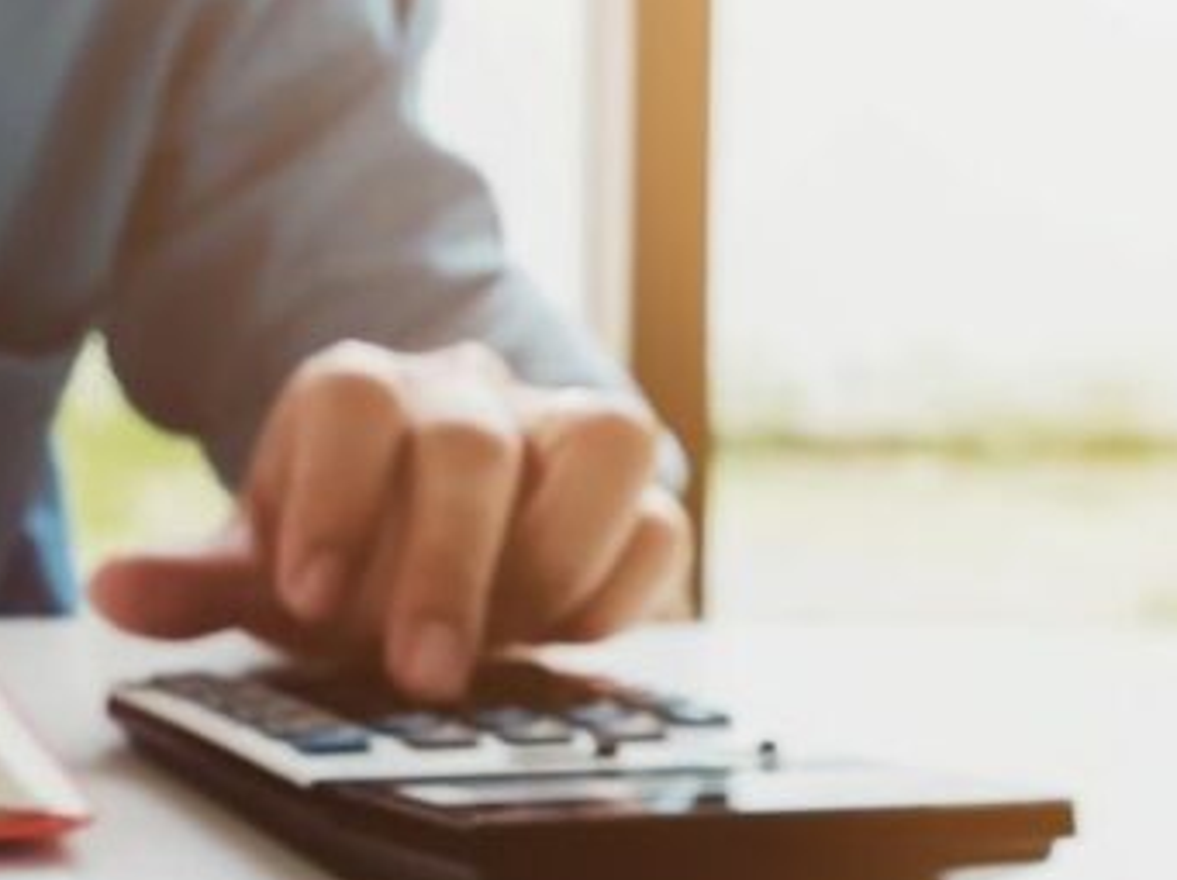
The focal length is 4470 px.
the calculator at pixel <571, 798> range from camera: 77.4 centimetres
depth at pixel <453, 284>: 114.5 centimetres
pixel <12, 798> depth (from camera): 81.6 centimetres
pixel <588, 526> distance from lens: 91.9 centimetres
